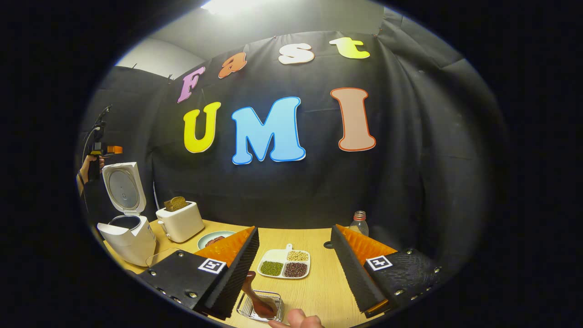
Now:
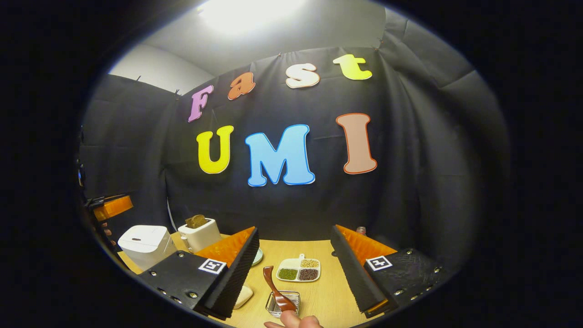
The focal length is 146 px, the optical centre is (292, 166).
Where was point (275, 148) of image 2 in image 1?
[262, 122]
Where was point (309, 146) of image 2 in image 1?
[300, 118]
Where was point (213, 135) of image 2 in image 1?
[200, 113]
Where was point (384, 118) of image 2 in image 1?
[383, 97]
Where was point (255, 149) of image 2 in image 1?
[241, 124]
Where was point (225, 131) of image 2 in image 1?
[212, 107]
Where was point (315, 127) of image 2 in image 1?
[307, 101]
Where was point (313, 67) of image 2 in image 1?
[308, 46]
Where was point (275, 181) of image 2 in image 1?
[261, 158]
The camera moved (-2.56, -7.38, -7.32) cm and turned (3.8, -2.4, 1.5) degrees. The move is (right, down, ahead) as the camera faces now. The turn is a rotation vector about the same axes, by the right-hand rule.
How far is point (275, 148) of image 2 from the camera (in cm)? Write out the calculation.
Same point in image 1: (262, 122)
Lens distortion: too large to triangulate
Depth ≈ 69.0 cm
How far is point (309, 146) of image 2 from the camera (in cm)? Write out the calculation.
Same point in image 1: (300, 118)
Lens distortion: too large to triangulate
Depth ≈ 64.3 cm
